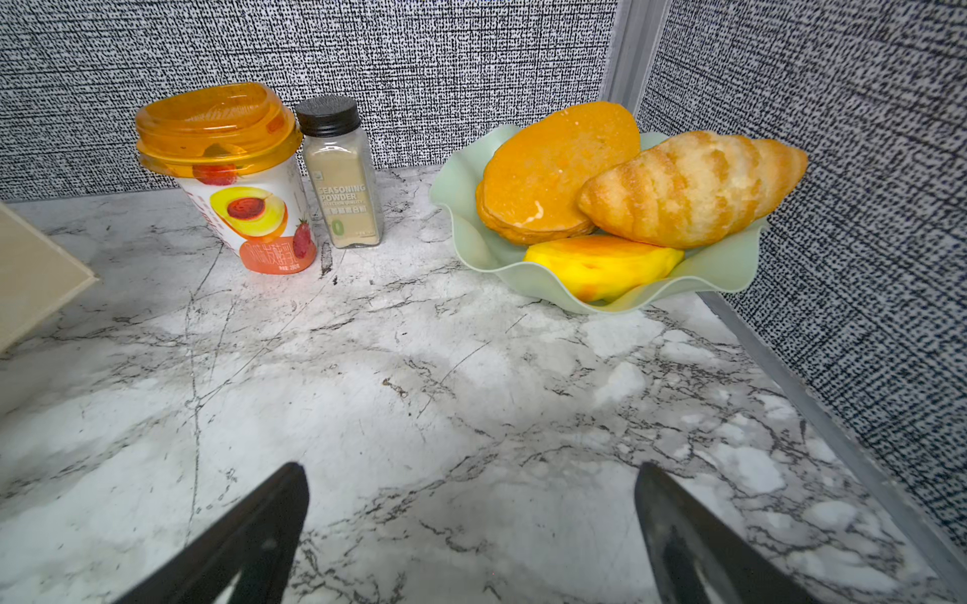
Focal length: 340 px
the seasoning jar at (342, 178) width estimate	1.9 inches
the cup at (230, 178) z-depth	8.5 inches
nearer of the pastry bowl at (721, 272) and the seasoning jar at (342, 178)	the pastry bowl
point-to-point distance the seasoning jar at (342, 178)–the pastry bowl at (721, 272)	10.5 inches
